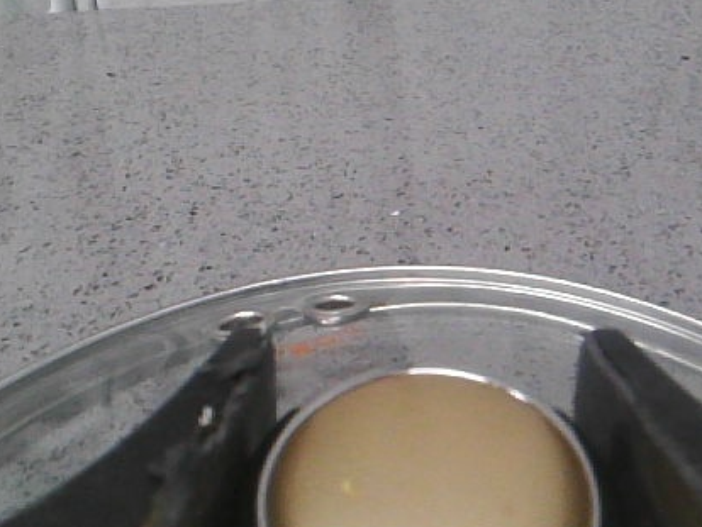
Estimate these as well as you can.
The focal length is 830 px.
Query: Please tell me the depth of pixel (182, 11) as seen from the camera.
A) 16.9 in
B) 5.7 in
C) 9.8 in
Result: A
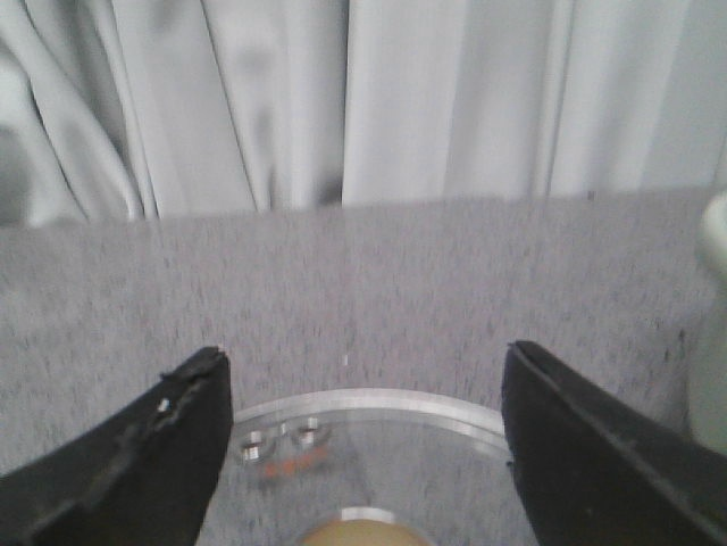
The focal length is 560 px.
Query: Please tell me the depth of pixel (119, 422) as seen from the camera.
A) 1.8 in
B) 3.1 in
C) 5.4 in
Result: B
